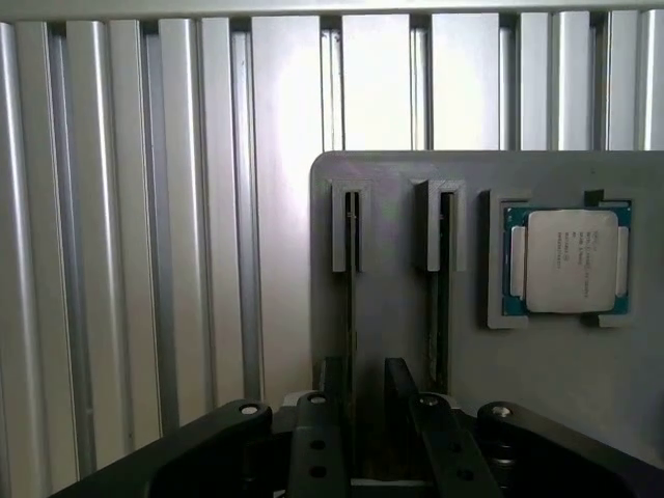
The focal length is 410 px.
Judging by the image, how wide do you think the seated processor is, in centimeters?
4.9
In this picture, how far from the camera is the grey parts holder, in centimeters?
17.7
